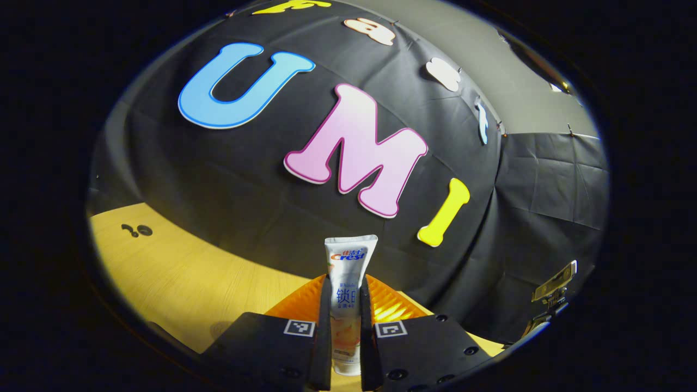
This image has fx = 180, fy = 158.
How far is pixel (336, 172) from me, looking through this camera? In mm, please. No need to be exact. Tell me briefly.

422mm or so.

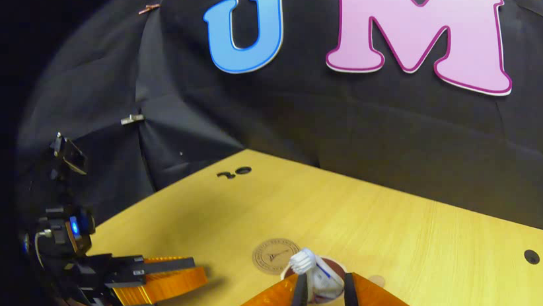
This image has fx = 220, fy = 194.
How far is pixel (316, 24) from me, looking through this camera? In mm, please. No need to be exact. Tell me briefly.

356mm or so.

